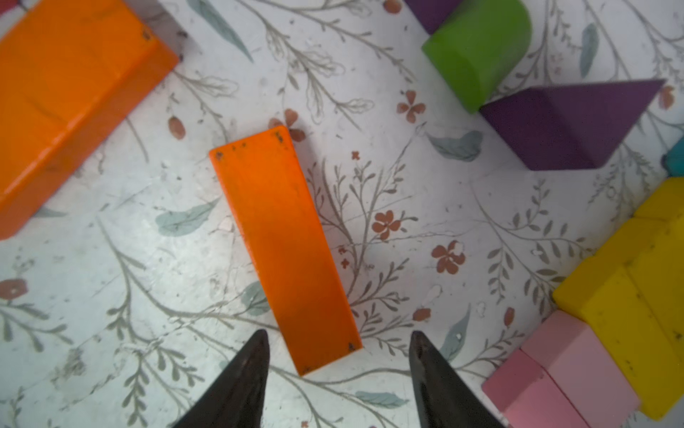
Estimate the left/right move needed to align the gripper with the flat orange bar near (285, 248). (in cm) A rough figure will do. 2cm to the left
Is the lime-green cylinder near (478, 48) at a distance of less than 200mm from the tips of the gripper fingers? yes
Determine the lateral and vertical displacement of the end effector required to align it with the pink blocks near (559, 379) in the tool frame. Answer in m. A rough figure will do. 0.11m to the right, then 0.03m down
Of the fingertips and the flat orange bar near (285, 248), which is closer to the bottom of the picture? the fingertips
